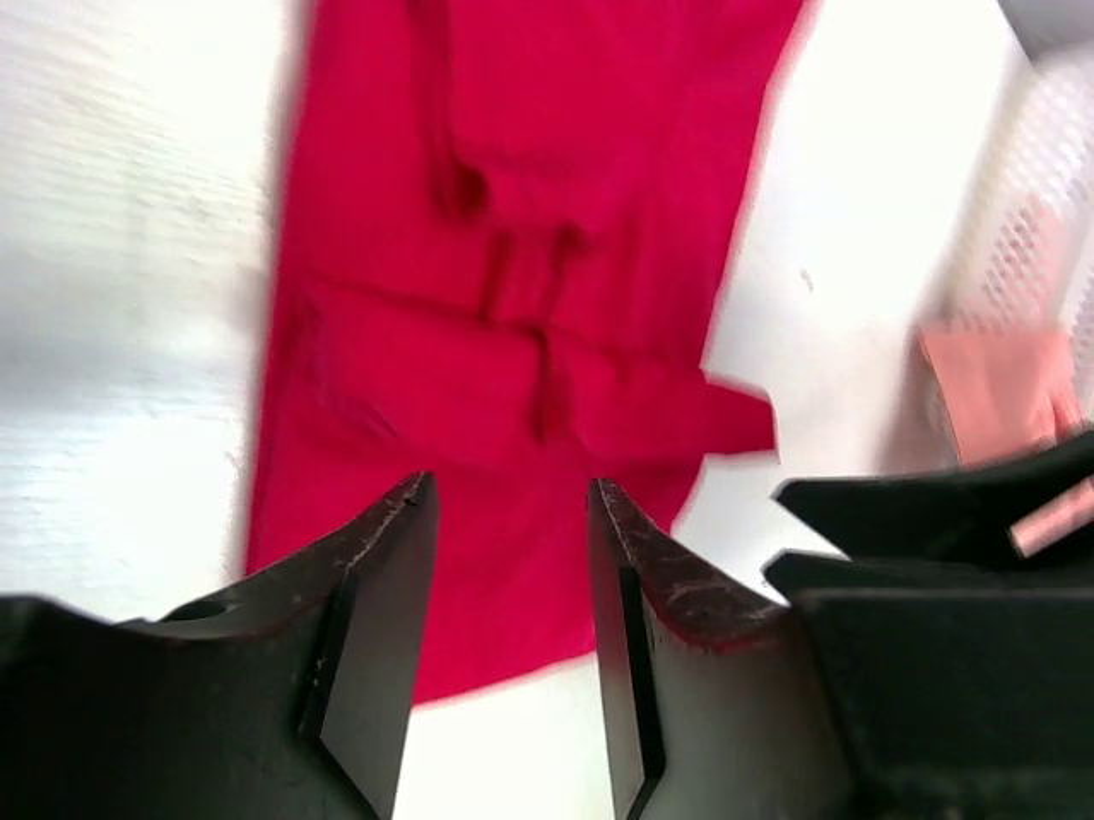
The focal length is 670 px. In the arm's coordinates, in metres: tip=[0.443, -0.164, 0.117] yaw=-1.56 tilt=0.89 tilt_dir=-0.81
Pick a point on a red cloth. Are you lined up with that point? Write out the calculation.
Red cloth: pixel (518, 175)
Going straight down, the gripper lands at: (327, 401)
Gap right in the image ≈ 0.060 m
Gap up in the image ≈ 0.068 m
Image right, in the arm's axes = (cos(yaw), sin(yaw)) = (cos(-1.56), sin(-1.56)) = (0.011, -1.000)
Image up, in the arm's axes = (-sin(yaw), cos(yaw)) = (1.000, 0.011)
Move = gap right · image right + gap up · image up = 0.060 · (0.011, -1.000) + 0.068 · (1.000, 0.011) = (0.069, -0.059) m
Target = tip + move = (0.443, -0.164) + (0.069, -0.059) = (0.512, -0.223) m
Distance to move = √(0.069² + (-0.059)²) = 0.091 m
Lined up (within 0.02 m)? 0.091 ≥ 0.02, so no
